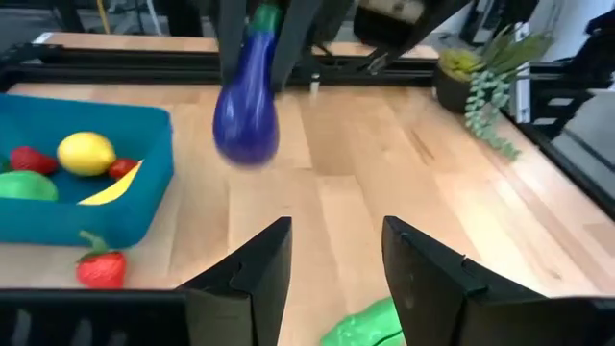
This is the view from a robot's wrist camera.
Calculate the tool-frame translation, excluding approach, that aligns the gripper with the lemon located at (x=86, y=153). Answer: 0.219 m left and 0.023 m down
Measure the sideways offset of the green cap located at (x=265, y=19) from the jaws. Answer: 0.029 m left
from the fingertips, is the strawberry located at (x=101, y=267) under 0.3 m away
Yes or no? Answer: yes
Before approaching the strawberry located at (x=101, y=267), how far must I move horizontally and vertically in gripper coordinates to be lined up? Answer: 0.160 m left and 0.081 m down
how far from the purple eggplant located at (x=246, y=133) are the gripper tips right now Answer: ~0.053 m
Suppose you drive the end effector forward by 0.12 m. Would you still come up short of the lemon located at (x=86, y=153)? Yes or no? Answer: yes
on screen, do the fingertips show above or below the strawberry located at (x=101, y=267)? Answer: above
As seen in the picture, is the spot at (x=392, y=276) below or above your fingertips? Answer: below
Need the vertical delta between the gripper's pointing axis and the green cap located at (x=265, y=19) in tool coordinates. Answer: 0.072 m up
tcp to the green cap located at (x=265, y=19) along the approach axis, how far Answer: ~0.046 m
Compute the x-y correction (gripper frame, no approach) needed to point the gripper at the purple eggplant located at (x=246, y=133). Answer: 0.036 m left and 0.029 m up
